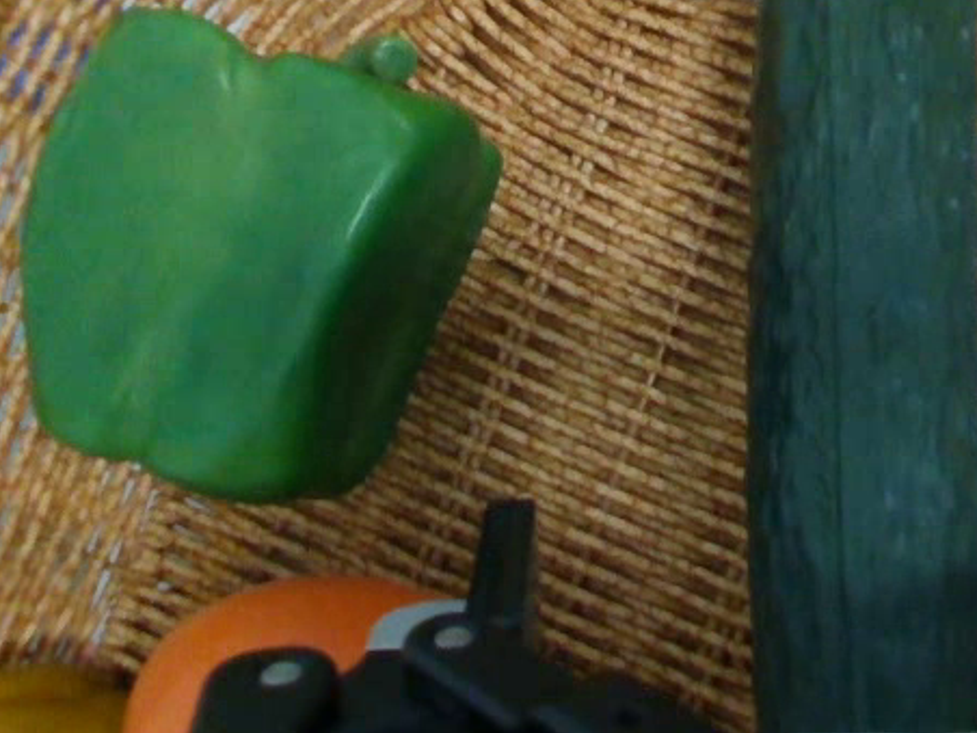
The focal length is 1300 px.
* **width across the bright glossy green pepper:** 7.1 centimeters
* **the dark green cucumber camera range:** 19.6 centimeters
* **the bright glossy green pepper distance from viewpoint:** 20.6 centimeters
